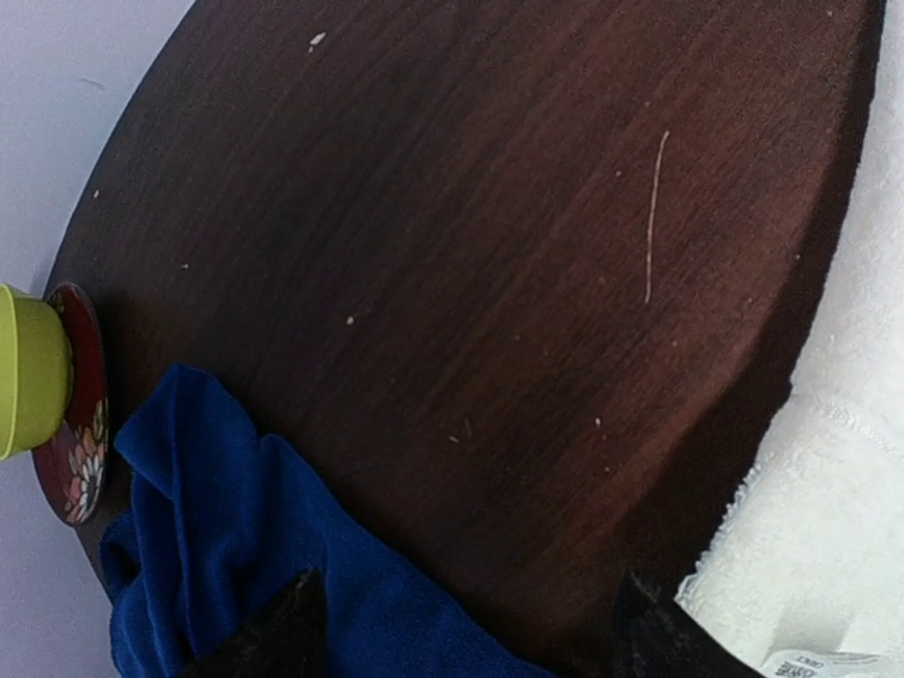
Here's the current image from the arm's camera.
The blue towel at (230,516) is out of line with the gripper, and to fix that it must be moved in the image to the right.
Compared with the red floral plate at (71,462), the jaws are further to the right in the image.
